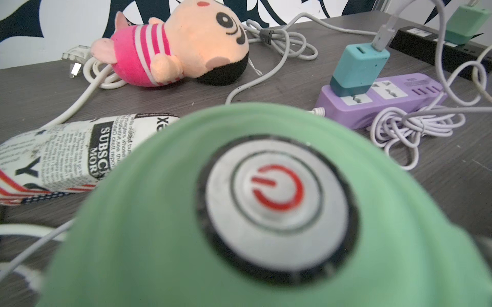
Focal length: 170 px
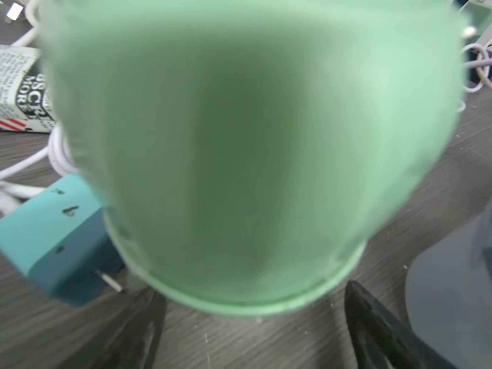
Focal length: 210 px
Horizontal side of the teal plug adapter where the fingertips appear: right
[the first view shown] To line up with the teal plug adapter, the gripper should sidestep right.
